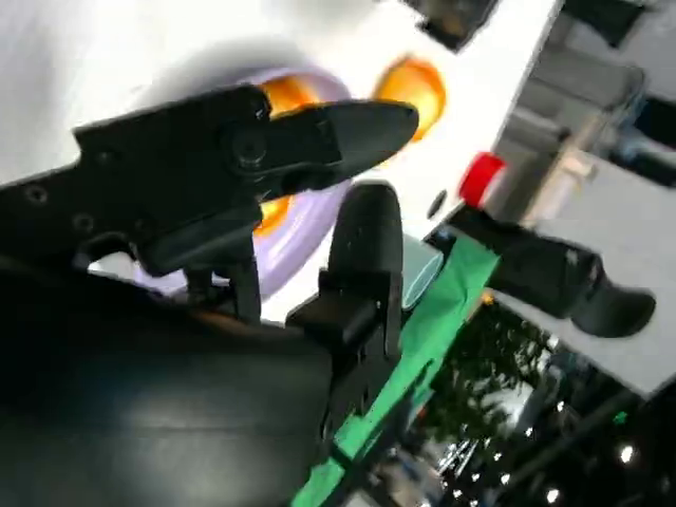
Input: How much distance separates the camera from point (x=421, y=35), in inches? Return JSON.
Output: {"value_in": 14.5}
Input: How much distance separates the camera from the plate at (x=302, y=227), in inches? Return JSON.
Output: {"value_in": 14.3}
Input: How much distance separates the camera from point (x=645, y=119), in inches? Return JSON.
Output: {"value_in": 87.4}
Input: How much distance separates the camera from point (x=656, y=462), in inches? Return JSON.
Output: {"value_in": 148.5}
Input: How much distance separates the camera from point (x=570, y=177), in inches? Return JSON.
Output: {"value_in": 69.7}
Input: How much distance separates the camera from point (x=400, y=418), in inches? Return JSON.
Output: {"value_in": 50.5}
